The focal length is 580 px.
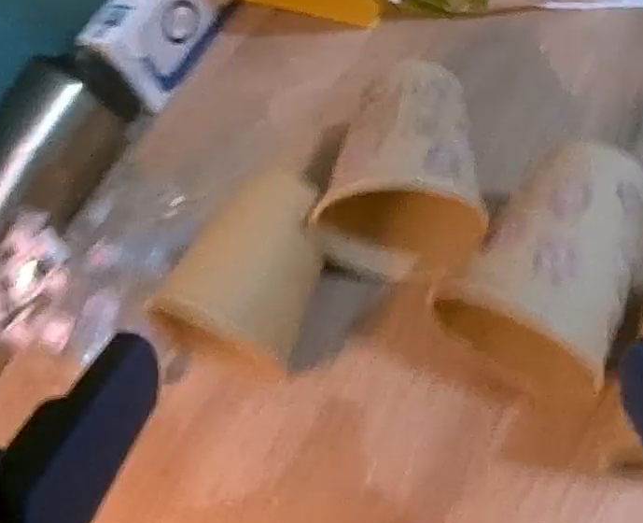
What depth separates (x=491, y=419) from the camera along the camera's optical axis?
226mm

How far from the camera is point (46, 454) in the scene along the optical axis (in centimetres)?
7.9

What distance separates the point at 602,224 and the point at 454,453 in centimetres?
11.1

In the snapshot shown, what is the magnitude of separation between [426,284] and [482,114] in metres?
0.101

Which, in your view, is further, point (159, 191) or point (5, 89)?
point (5, 89)

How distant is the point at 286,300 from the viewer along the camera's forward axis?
23.1 centimetres

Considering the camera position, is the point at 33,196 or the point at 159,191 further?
the point at 33,196

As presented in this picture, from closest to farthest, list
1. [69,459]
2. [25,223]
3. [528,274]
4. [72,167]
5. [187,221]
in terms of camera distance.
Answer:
[69,459], [528,274], [187,221], [25,223], [72,167]

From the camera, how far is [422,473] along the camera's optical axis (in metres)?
0.226

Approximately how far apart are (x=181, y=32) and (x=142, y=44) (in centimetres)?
3.7

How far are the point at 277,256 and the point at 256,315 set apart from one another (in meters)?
0.028

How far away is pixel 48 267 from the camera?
0.277m

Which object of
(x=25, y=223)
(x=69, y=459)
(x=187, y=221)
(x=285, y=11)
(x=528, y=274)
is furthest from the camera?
(x=285, y=11)

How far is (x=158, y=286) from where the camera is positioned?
25.4 centimetres

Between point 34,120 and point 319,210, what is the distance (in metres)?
0.207

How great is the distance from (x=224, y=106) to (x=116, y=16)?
3.86 inches

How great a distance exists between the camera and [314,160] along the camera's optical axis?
320mm

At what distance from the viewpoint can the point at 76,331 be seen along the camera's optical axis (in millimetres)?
252

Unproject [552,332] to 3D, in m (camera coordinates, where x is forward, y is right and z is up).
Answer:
(0.166, 0.071, -0.023)

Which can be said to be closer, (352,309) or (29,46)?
(352,309)

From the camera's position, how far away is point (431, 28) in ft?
1.096

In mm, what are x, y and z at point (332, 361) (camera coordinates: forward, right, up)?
(263, 5, -47)

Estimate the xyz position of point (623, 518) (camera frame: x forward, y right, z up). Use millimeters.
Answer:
(186, 114, -106)
